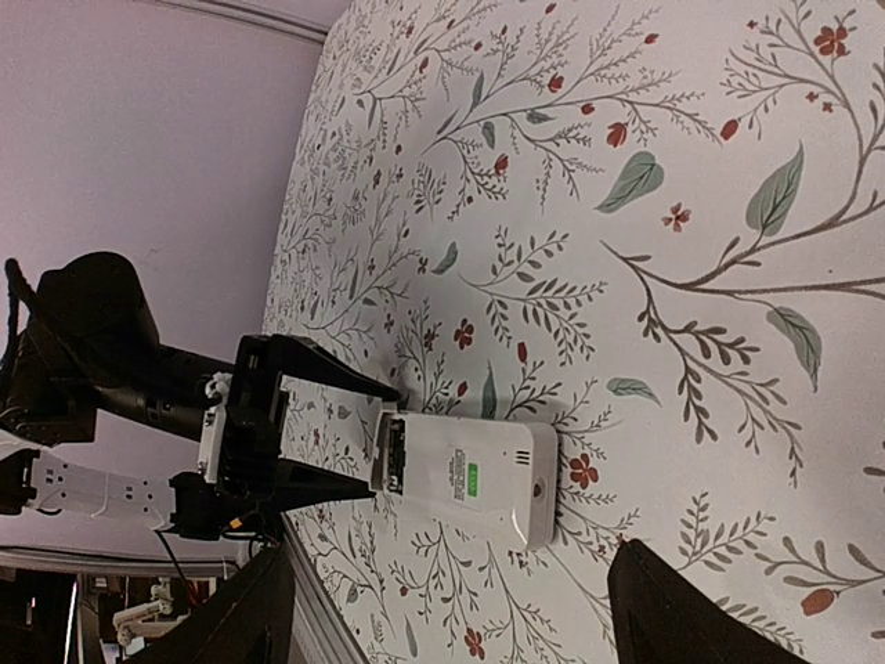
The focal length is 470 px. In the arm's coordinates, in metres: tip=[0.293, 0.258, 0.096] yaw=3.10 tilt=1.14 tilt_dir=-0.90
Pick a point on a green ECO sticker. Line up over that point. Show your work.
Green ECO sticker: pixel (472, 466)
Spot straight below the gripper: (660, 526)
Gap right in the image ≈ -0.083 m
Gap up in the image ≈ 0.029 m
Image right, in the arm's axes = (cos(yaw), sin(yaw)) = (cos(3.10), sin(3.10)) = (-0.999, 0.042)
Image up, in the arm's axes = (-sin(yaw), cos(yaw)) = (-0.042, -0.999)
Move = gap right × image right + gap up × image up = -0.083 × (-0.999, 0.042) + 0.029 × (-0.042, -0.999) = (0.082, -0.032) m
Target = tip + move = (0.293, 0.258) + (0.082, -0.032) = (0.375, 0.226) m
Distance to move = √(0.082² + (-0.032)²) = 0.088 m
Lined up before the move (within 0.02 m)? 0.088 ≥ 0.02, so no
